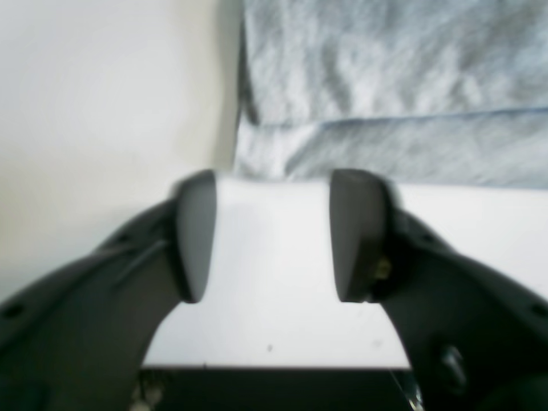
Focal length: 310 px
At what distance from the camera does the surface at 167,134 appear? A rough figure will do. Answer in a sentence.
I'd estimate 166 millimetres.
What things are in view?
Grey folded cloth, white surface, black gripper fingers
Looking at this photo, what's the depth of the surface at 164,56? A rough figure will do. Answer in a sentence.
I'd estimate 166 millimetres.
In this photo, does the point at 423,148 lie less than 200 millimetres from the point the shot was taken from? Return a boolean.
True
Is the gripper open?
Yes, its two fingers are apart.
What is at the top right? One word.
Cloth
